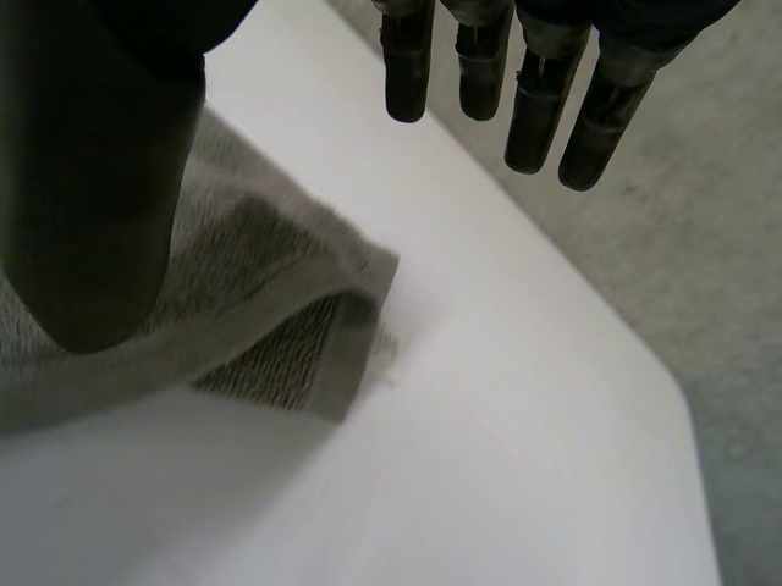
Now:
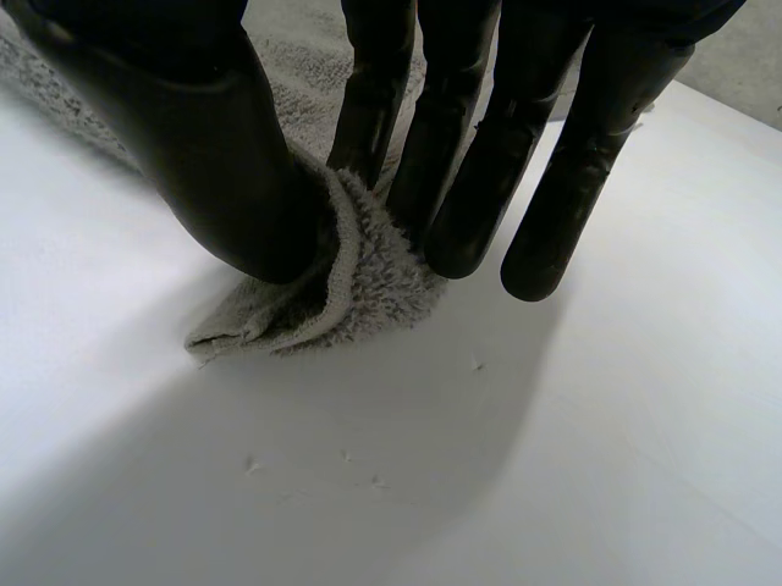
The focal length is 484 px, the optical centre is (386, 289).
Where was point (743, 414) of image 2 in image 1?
[326, 548]
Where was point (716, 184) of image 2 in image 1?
[455, 303]
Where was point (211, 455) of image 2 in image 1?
out of view
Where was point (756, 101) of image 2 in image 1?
[545, 219]
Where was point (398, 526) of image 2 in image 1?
out of view
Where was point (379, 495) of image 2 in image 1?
out of view
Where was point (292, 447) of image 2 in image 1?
out of view
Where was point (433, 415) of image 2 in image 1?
out of view
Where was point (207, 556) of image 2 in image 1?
out of view
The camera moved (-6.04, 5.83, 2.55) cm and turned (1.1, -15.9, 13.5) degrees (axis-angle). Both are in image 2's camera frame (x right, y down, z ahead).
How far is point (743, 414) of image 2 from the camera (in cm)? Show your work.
Match in image 1: (326, 548)
Lens distortion: small
Corrected for the turn = (326, 548) rotated by (-1.1, 15.9, -13.5) degrees = (526, 557)
Shift in x = 526 - 743 = -217 px
Pixels from centre = 526 - 386 = 140 px
Depth = (focal length * move right - pixels from centre * move ahead) / shift = (484 * (-6.04) - 140 * 2.55) / (-217) = (-2923.36 - 357) / (-217) = -3280.36 / (-217) = 15.1 cm
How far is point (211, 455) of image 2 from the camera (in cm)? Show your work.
Match in image 1: out of view, so can't triangulate
Depth: about 9.4 cm
